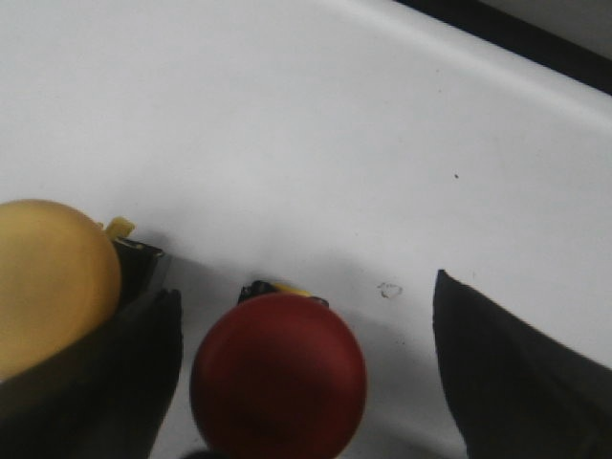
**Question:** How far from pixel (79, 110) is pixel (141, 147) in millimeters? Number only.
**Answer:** 27

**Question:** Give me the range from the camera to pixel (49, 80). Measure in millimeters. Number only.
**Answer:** 184

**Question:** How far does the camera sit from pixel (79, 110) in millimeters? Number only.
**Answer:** 183

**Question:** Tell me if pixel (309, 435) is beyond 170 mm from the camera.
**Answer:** No

